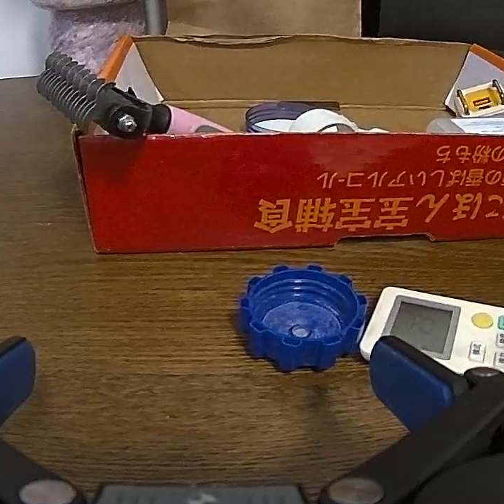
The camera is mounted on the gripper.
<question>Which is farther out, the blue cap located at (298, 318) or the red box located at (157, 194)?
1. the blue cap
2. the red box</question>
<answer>2</answer>
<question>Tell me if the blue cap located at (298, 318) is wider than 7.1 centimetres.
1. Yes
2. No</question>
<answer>2</answer>
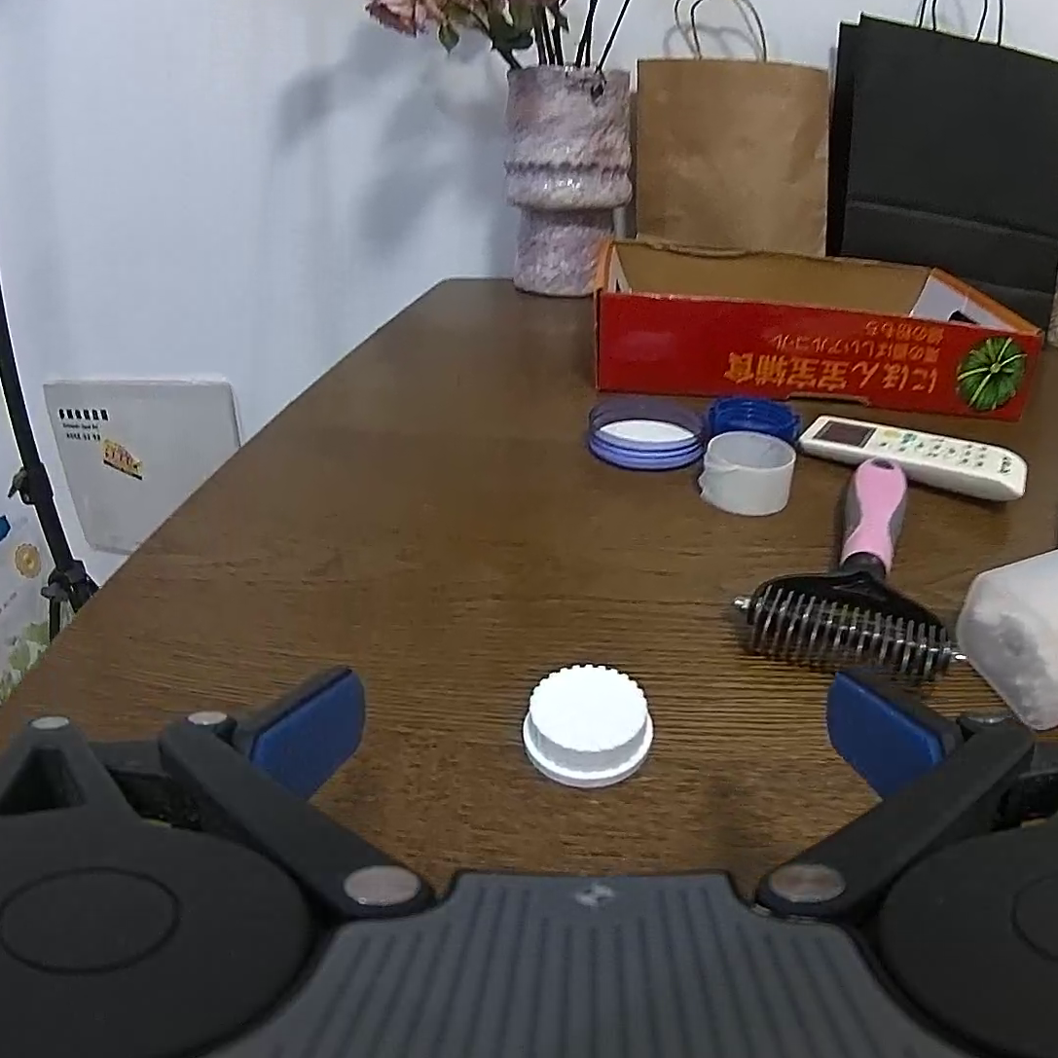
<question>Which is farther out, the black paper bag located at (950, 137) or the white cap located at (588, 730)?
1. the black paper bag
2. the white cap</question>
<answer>1</answer>
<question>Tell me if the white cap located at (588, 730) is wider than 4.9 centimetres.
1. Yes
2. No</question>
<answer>2</answer>
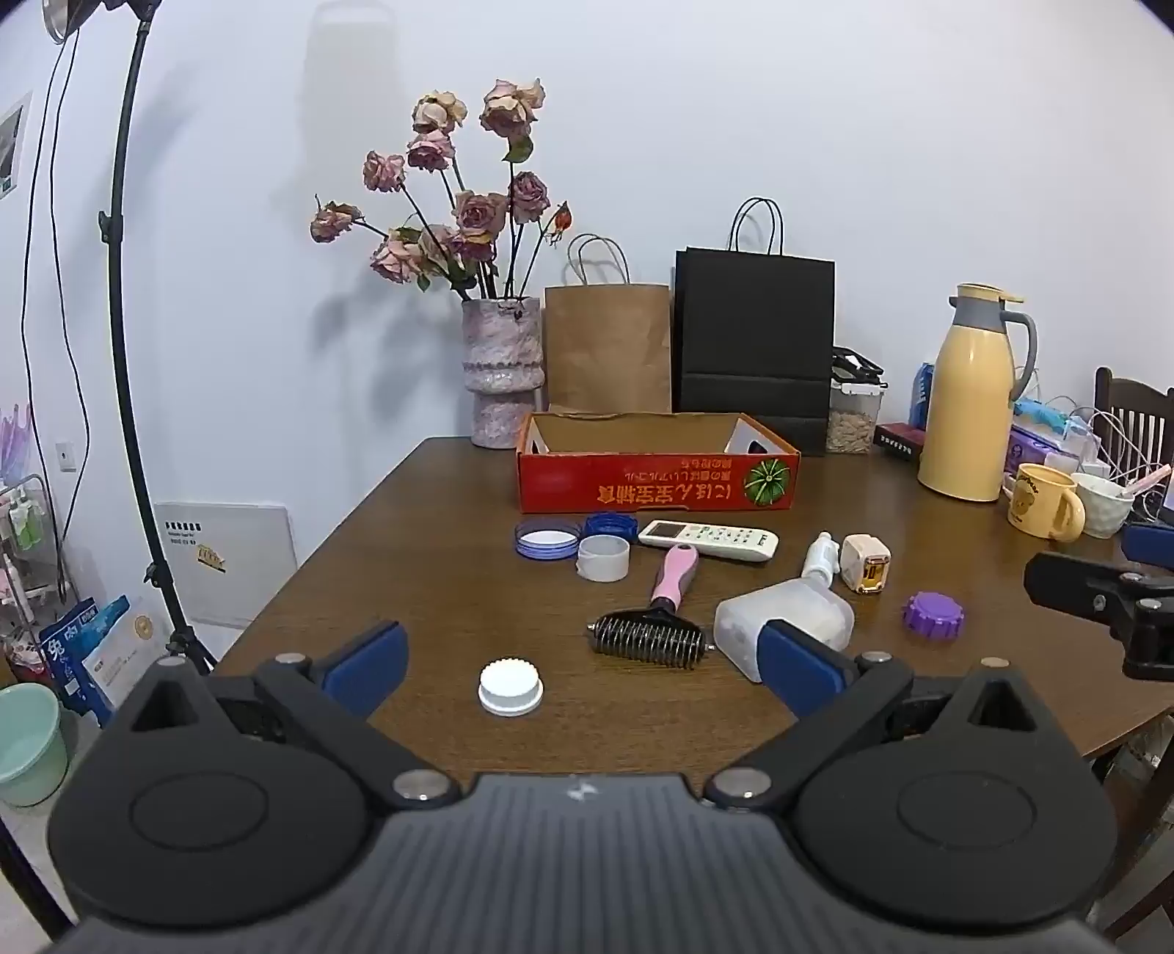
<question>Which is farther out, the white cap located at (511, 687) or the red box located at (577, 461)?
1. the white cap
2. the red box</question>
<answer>2</answer>
